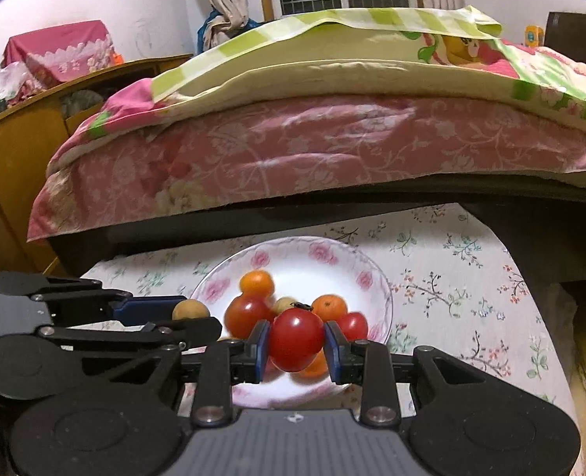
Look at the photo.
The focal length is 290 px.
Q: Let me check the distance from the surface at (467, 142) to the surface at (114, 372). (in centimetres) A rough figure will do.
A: 34
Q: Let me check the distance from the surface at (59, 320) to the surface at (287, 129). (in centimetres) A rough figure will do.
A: 27
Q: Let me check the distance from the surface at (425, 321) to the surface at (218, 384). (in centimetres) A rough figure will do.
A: 22
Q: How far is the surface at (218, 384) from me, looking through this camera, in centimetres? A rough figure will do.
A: 7
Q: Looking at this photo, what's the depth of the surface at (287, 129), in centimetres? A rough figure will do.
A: 30
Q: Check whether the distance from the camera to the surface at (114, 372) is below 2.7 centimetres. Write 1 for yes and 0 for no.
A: 0
